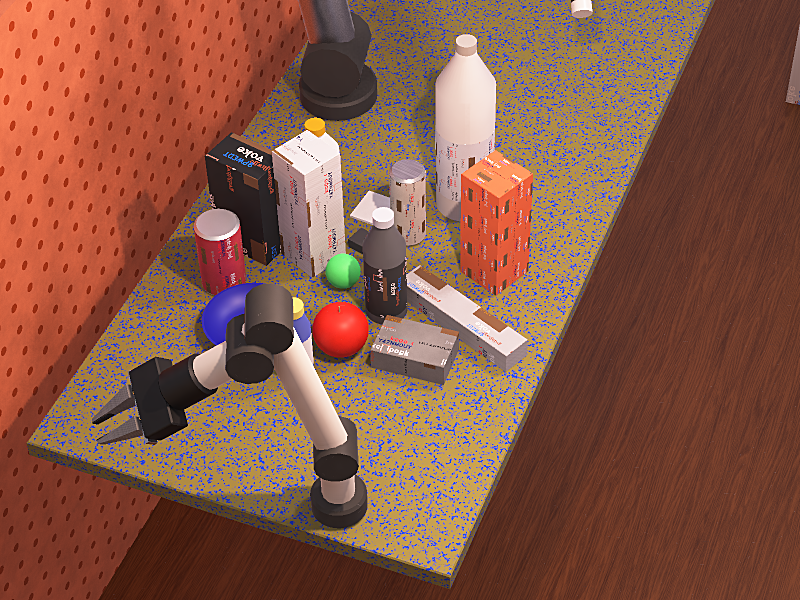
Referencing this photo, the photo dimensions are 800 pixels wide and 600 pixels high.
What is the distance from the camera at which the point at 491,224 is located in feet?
8.052

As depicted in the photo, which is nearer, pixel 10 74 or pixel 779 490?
pixel 10 74

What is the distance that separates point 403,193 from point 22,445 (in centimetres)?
76.7

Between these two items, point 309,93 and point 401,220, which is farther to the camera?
point 309,93

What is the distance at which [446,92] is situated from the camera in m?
2.496

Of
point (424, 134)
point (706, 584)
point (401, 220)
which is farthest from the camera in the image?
point (706, 584)

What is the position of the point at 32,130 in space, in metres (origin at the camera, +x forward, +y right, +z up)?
(2.560, -0.541, 0.250)

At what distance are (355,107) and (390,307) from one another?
462 millimetres

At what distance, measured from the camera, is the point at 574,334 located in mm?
3693

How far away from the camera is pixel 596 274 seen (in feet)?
12.520

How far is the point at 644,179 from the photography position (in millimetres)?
4027

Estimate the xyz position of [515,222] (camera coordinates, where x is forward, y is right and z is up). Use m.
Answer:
(2.475, 0.164, 0.110)

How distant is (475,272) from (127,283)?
74.0cm

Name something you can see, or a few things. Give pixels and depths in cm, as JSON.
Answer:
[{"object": "can", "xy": [219, 250], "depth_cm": 248.3}]

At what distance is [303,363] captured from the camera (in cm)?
205.9

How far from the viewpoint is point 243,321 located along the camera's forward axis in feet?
6.658

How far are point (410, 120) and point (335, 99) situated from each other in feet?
0.415

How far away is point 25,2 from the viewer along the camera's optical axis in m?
2.448
